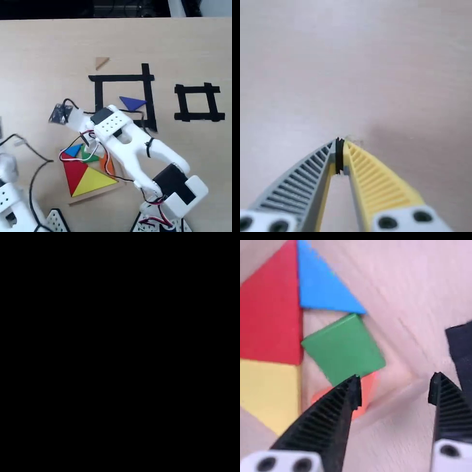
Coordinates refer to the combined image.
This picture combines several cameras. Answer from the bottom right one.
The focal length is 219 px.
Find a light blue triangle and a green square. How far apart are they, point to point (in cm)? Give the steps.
Light blue triangle: at (321, 286), depth ≈ 11.3 cm
Green square: at (342, 349), depth ≈ 12.7 cm
Gap across the image ≈ 3.3 cm
Depth gap = 12.7 - 11.3 = 1.4 cm
Total distance = √(gap across the image² + depth gap²) = √(3.3² + 1.4²) = 3.6 cm
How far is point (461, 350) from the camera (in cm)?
13.6
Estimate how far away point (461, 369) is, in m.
0.141
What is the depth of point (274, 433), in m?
0.154
